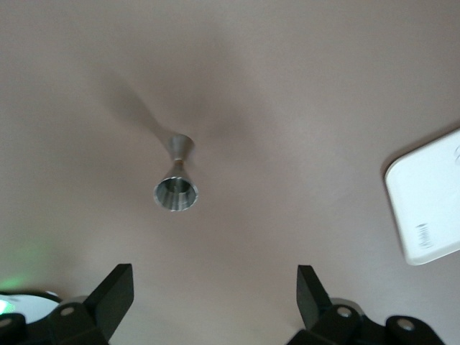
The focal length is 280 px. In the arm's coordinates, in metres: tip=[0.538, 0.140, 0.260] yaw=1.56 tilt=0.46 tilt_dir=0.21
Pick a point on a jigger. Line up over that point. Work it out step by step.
Jigger: pixel (176, 191)
Spot straight below the gripper: (202, 124)
Offset right in the picture ~ -0.037 m
Offset up in the picture ~ -0.049 m
Picture right, in the arm's axes = (cos(yaw), sin(yaw)) = (cos(1.56), sin(1.56)) = (0.011, 1.000)
Picture up, in the arm's axes = (-sin(yaw), cos(yaw)) = (-1.000, 0.011)
Move = offset right * picture right + offset up * picture up = -0.037 * (0.011, 1.000) + (-0.049) * (-1.000, 0.011) = (0.049, -0.038) m
New position = tip + move = (0.538, 0.140) + (0.049, -0.038) = (0.587, 0.102) m
Distance to move = sqrt(0.049**2 + (-0.038)**2) = 0.062 m
Lined up before the move (within 0.02 m)? 0.062 >= 0.02, so no
